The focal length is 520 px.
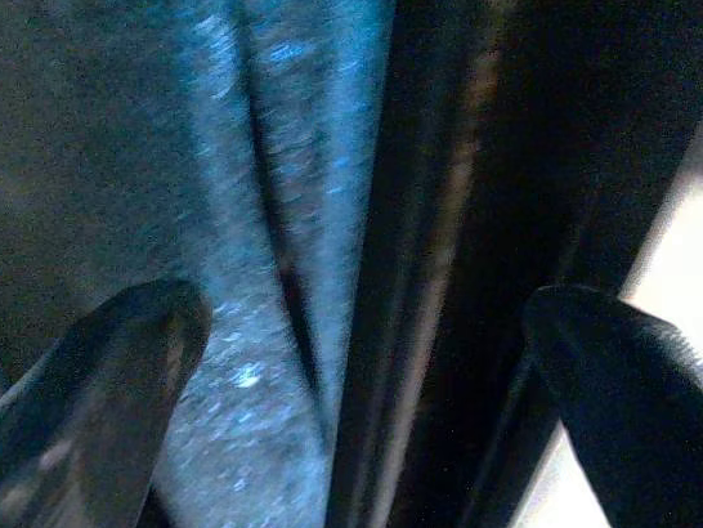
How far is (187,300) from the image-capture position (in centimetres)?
8.8

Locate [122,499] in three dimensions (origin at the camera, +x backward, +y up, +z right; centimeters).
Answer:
(-6.8, -3.1, -3.0)

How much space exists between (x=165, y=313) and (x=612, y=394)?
0.220 feet

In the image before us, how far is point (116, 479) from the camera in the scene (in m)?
0.066

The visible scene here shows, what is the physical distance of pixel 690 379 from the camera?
67 millimetres

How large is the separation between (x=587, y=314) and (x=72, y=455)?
75mm

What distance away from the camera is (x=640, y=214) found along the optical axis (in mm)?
96

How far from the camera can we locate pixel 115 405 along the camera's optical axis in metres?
0.064

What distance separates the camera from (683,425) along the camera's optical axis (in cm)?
6.4

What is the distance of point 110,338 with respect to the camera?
69 millimetres

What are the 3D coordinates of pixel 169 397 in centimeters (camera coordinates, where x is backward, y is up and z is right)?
(-8.4, -2.2, -3.0)

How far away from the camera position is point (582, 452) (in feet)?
0.271

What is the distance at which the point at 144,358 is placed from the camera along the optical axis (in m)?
0.073

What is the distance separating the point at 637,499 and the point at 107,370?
0.071 meters

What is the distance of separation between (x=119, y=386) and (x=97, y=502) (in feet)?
0.044

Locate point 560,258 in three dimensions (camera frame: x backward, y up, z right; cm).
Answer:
(-10.9, 0.1, 4.4)

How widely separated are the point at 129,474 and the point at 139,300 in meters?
0.025
